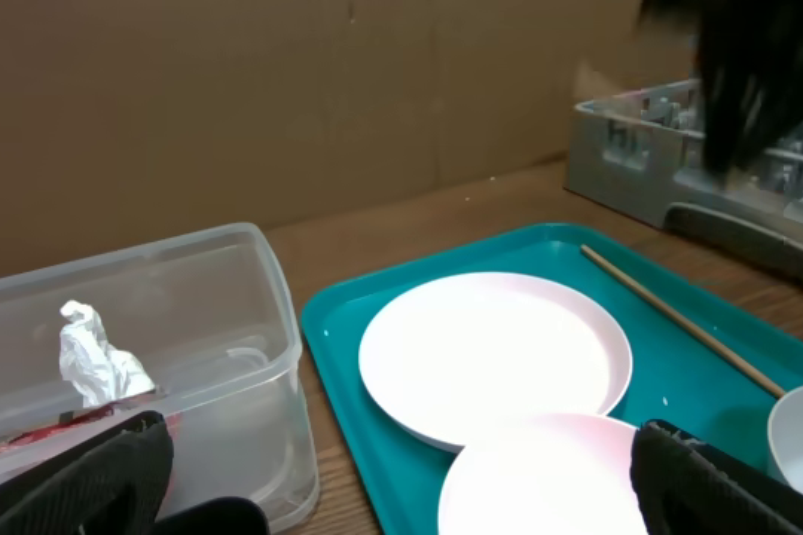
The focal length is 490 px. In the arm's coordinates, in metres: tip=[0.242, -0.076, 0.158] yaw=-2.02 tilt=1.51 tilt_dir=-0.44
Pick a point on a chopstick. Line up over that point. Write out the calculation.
Chopstick: at (686, 324)
Going straight down, the gripper lands: below the image
Error right in the image ≈ 0.201 m
Error up in the image ≈ 0.230 m
Image right, in the arm's axes = (cos(yaw), sin(yaw)) = (cos(-2.02), sin(-2.02)) = (-0.434, -0.901)
Image up, in the arm's axes = (-sin(yaw), cos(yaw)) = (0.901, -0.434)
Move = error right × image right + error up × image up = 0.201 × (-0.434, -0.901) + 0.230 × (0.901, -0.434) = (0.120, -0.281) m
Goal = tip + move = (0.242, -0.076) + (0.120, -0.281) = (0.362, -0.357) m
Length of the move = √(0.120² + (-0.281)²) = 0.306 m
Already lined up (within 0.02 m)? 0.306 ≥ 0.02, so no
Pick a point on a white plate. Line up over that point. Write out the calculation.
White plate: at (489, 348)
Going straight down, the gripper lands: below the image
Error right in the image ≈ 0.051 m
Error up in the image ≈ 0.220 m
Image right, in the arm's axes = (cos(yaw), sin(yaw)) = (cos(-2.02), sin(-2.02)) = (-0.434, -0.901)
Image up, in the arm's axes = (-sin(yaw), cos(yaw)) = (0.901, -0.434)
Move = error right × image right + error up × image up = 0.051 × (-0.434, -0.901) + 0.220 × (0.901, -0.434) = (0.176, -0.141) m
Goal = tip + move = (0.242, -0.076) + (0.176, -0.141) = (0.418, -0.217) m
Length of the move = √(0.176² + (-0.141)²) = 0.226 m
Already lined up (within 0.02 m)? 0.226 ≥ 0.02, so no
